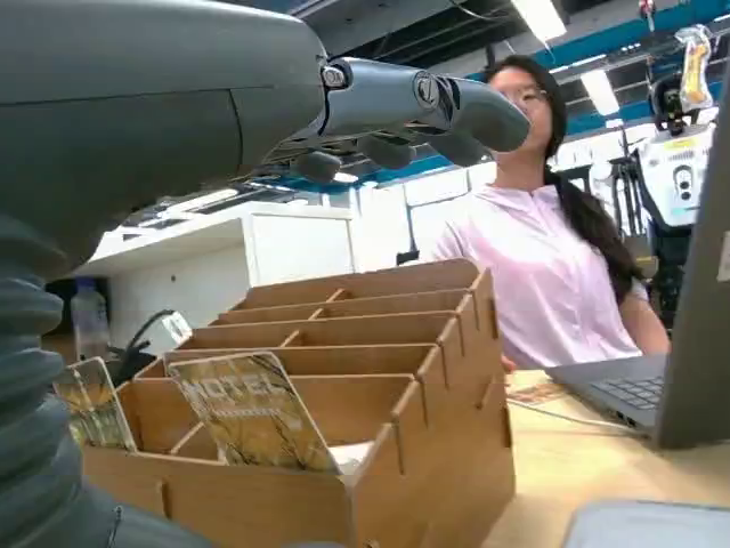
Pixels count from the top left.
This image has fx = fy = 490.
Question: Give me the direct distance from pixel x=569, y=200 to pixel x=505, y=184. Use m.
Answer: 0.132 m

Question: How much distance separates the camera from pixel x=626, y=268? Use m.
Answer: 0.908 m

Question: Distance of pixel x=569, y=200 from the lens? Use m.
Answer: 0.964 m

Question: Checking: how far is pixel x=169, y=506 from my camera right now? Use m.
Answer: 0.215 m

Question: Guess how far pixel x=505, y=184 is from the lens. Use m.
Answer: 0.995 m

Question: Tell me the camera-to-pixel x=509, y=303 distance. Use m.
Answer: 0.894 m

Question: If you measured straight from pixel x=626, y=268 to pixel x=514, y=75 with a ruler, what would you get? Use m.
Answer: 0.436 m

